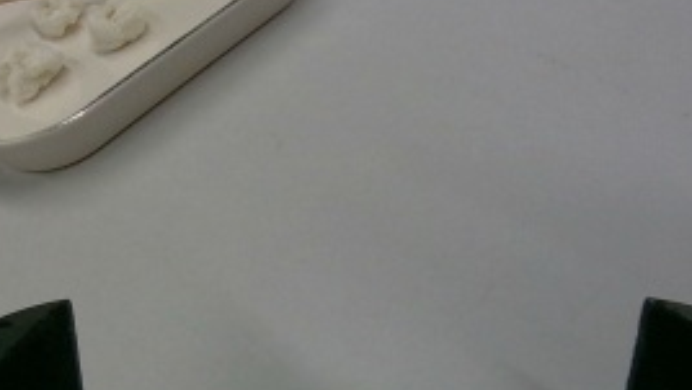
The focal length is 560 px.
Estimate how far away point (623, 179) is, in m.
0.142
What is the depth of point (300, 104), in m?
0.179
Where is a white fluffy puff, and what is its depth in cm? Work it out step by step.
Location: (114, 16)
Endpoints: (90, 35), (141, 9)
Size in the image = √((141 − 90)² + (35 − 9)²) = 57 px
Real size ≈ 2.1 cm
Distance = focal length × real size ÷ size in the image = 560 × 2.1 ÷ 57 = 20.6 cm
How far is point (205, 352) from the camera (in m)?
0.132
